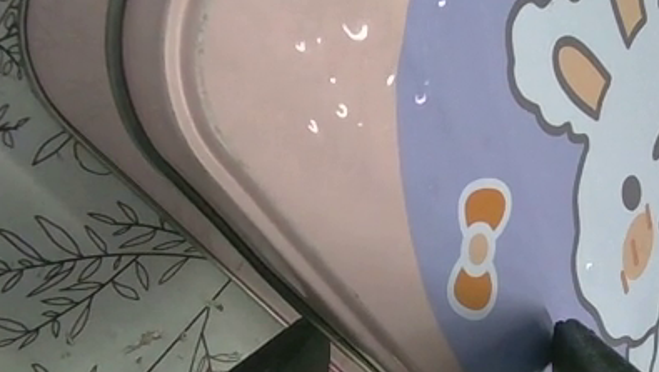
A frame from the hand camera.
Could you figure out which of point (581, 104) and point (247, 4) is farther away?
point (581, 104)
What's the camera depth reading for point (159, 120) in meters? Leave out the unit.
0.092
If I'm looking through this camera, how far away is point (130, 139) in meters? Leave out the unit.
0.102
